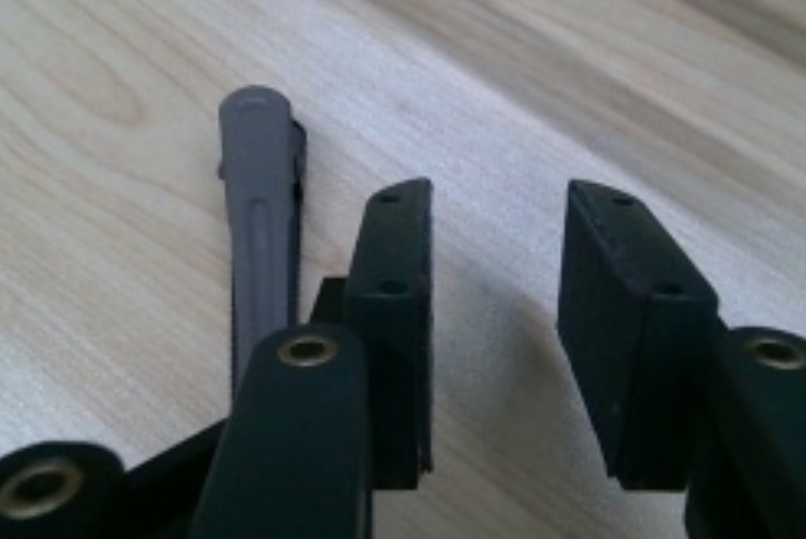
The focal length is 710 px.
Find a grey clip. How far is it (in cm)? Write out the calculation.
Location: (262, 223)
Endpoints: (233, 241), (298, 241)
Size in pixels = 298 − 233 = 65 px
Physical size ≈ 1.0 cm
Depth = focal length × physical size ÷ size in pixels = 710 × 1.0 ÷ 65 = 10.9 cm
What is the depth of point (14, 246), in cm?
12.2
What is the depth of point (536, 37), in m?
0.142
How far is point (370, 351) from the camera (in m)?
0.073
